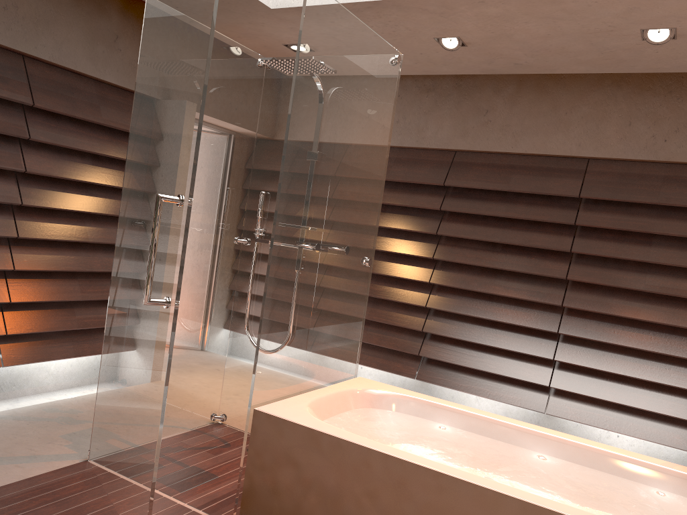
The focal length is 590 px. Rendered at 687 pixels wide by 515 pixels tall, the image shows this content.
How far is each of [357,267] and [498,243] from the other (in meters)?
1.81

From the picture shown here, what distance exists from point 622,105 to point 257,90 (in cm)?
245

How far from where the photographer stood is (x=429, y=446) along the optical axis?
246cm

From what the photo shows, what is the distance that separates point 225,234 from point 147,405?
4.55 ft

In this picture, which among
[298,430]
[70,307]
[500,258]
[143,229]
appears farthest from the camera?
[500,258]

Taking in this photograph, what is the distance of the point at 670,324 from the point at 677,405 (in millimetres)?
510

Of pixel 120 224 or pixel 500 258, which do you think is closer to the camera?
pixel 120 224

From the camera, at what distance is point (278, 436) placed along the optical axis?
2.31 m

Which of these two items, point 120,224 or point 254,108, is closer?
point 120,224

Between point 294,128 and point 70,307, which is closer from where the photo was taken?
point 294,128

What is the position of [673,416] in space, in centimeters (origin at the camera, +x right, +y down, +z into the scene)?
(208, 100, 374)

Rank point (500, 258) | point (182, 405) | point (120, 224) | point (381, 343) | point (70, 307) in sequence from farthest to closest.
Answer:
point (381, 343), point (500, 258), point (70, 307), point (182, 405), point (120, 224)

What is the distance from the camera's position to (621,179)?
401 cm

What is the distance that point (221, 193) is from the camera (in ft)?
11.0

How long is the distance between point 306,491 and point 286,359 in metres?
0.55

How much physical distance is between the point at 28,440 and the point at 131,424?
99 cm

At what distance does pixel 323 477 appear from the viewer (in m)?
2.20

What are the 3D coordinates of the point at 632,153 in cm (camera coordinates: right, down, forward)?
(194, -69, 398)

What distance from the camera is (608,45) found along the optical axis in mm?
3361

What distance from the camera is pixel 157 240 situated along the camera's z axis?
6.87 feet

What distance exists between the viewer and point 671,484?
234 centimetres

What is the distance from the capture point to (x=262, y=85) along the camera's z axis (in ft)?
11.5

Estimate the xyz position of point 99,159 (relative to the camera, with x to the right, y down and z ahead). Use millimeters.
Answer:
(-1600, -640, 3903)
